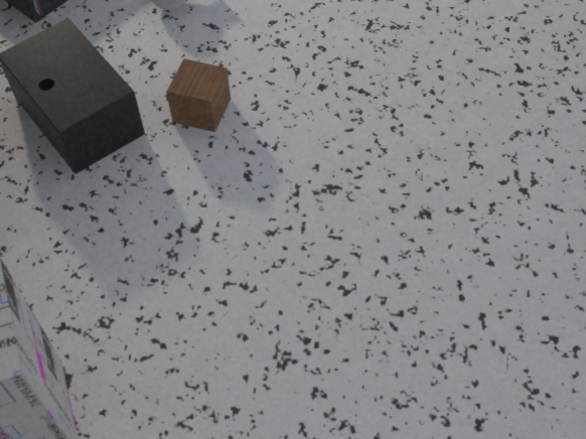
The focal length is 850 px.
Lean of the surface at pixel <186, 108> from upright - 0°
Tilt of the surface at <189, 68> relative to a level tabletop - 0°
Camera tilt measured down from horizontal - 56°
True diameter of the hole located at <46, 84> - 1 cm
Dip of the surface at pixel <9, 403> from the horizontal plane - 90°
